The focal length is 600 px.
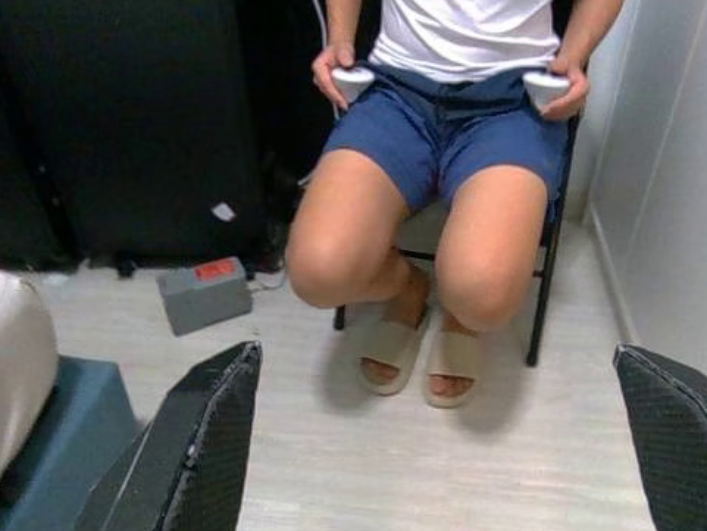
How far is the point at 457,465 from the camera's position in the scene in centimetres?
99.9

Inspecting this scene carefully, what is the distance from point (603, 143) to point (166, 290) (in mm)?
1026

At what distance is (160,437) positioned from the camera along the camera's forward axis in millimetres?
83

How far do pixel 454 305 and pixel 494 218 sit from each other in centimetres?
12.9

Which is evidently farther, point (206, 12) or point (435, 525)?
point (206, 12)

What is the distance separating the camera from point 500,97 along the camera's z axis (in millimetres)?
908

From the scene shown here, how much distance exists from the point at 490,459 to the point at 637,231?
0.527m

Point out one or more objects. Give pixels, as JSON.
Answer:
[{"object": "chair", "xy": [551, 258]}]

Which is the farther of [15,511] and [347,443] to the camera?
[347,443]

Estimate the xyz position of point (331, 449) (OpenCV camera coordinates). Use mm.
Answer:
(-38, 325, 1042)

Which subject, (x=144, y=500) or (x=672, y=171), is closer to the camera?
(x=144, y=500)

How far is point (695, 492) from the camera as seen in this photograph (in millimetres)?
81

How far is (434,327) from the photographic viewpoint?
127.2 centimetres

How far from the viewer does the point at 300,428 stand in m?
1.081

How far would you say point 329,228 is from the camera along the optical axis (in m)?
0.846

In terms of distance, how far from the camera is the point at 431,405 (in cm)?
111.0

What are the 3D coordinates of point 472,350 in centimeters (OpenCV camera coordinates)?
(22.9, 16.4, 112.5)

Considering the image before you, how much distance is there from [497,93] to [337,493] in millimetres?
690
